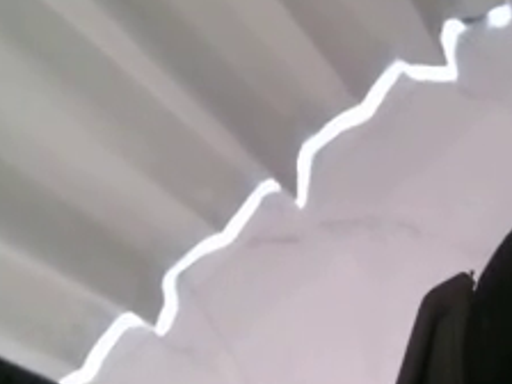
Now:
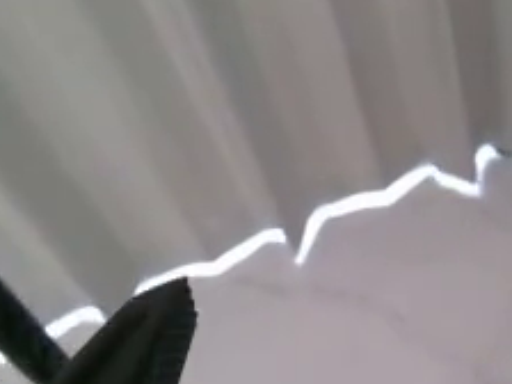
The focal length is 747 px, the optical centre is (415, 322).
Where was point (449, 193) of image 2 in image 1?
[425, 84]
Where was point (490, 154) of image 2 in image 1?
[457, 28]
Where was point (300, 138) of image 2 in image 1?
[256, 82]
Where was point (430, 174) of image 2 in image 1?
[401, 71]
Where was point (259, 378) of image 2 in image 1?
[299, 329]
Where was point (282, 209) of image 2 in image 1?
[264, 158]
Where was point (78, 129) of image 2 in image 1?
[41, 152]
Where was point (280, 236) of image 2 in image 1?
[273, 186]
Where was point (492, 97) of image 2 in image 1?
out of view
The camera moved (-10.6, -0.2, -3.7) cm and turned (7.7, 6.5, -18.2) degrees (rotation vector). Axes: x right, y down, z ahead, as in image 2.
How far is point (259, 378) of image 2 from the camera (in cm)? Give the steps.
Same point in image 1: (299, 329)
Lens distortion: small
With the camera's turn undone = (299, 329) rotated by (-7.7, -6.5, 18.2) degrees = (198, 378)
Parallax in x = 198 − 259 = -61 px
Pixels from centre = 198 − 415 = -217 px
Depth = (focal length × move right − pixels from centre × move ahead) ÷ parallax = (747 × (-10.6) − (-217) × (-3.7)) ÷ (-61) = (-7918.2 − 802.9) ÷ (-61) = -8721.1 ÷ (-61) = 143.0 cm
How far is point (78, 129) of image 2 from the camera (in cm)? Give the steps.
Same point in image 1: (41, 152)
Lens distortion: small
With the camera's turn undone = (41, 152) rotated by (-7.7, -6.5, 18.2) degrees = (4, 123)
Parallax in x = 4 − 78 = -74 px
Pixels from centre = 4 − 415 = -411 px
Depth = (focal length × move right − pixels from centre × move ahead) ÷ parallax = (747 × (-10.6) − (-411) × (-3.7)) ÷ (-74) = (-7918.2 − 1520.7) ÷ (-74) = -9438.9 ÷ (-74) = 127.6 cm
